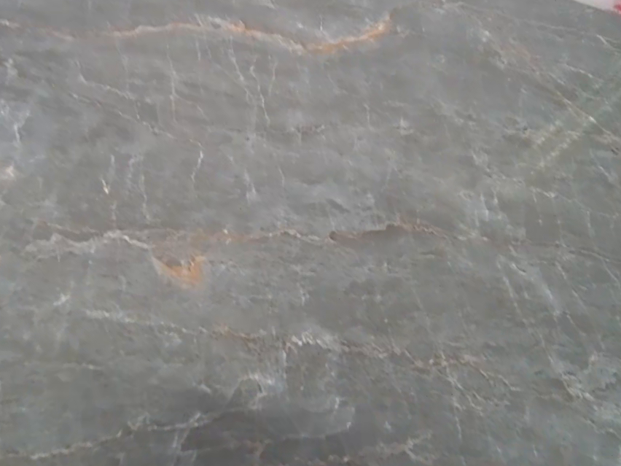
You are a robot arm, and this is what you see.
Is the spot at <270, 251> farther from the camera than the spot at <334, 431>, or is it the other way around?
the spot at <270, 251>
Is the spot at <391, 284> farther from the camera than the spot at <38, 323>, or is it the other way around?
the spot at <391, 284>
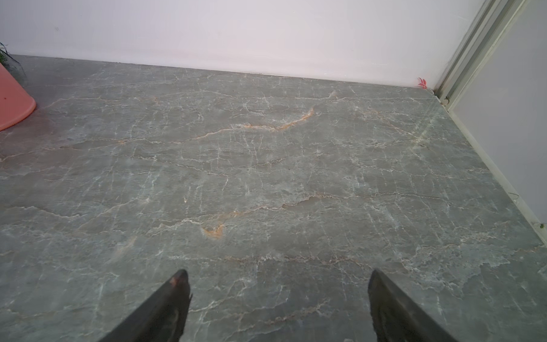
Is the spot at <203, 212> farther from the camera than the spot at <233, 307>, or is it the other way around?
the spot at <203, 212>
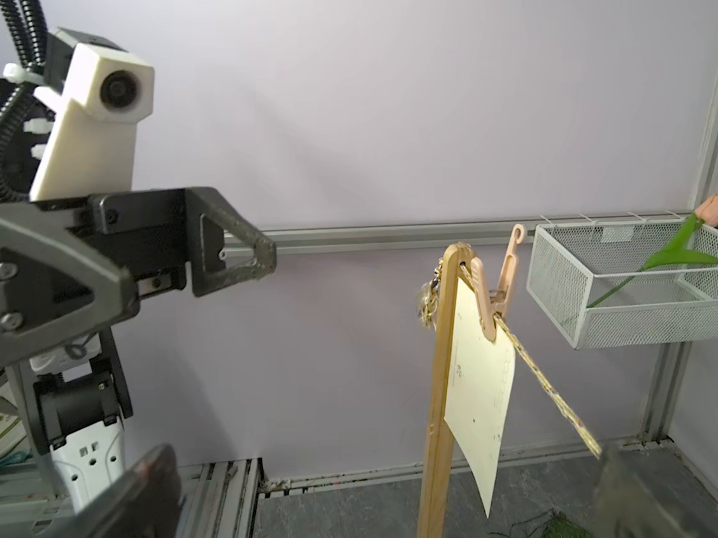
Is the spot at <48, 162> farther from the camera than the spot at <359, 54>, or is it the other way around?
the spot at <359, 54>
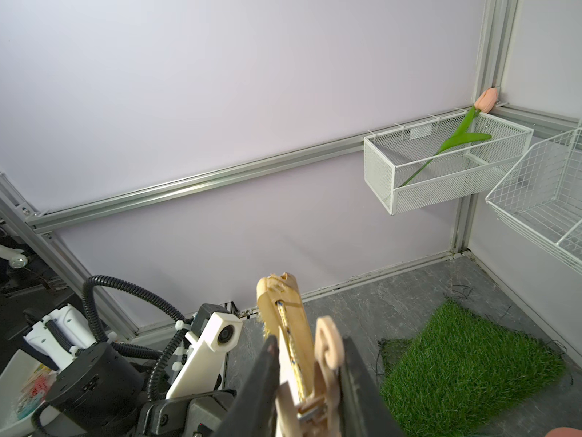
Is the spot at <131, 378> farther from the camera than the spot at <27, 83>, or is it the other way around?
the spot at <27, 83>
